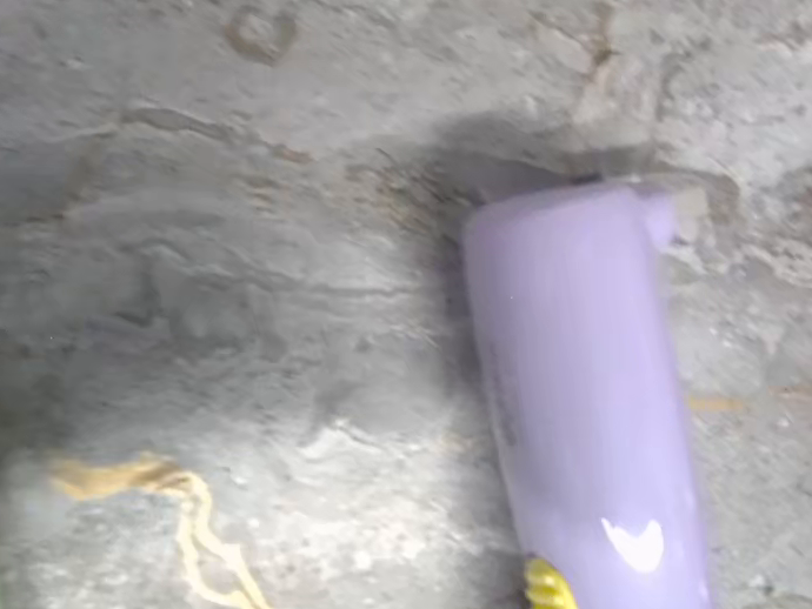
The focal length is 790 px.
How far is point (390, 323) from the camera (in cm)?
17.4
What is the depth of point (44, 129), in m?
0.160
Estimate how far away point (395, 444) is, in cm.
17.5
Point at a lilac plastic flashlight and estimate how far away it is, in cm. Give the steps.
Location: (559, 254)
Opposite edges: (519, 537), (704, 500)
Apparent span = √((704 - 519)² + (537 - 500)²) = 189 px
Physical span ≈ 3.6 cm
Distance = focal length · physical span / apparent span = 790 · 3.6 / 189 = 15.0 cm
